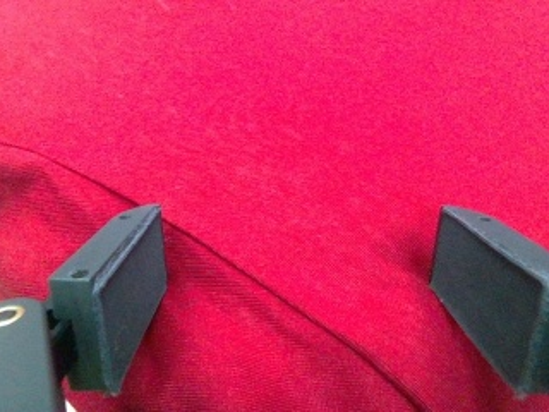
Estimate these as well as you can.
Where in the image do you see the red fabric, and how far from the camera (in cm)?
[290, 172], 12 cm

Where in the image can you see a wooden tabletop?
Not in frame.

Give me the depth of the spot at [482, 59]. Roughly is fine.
Approximately 15 cm.

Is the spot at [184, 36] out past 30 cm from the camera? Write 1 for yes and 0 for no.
0

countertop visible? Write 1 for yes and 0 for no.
0

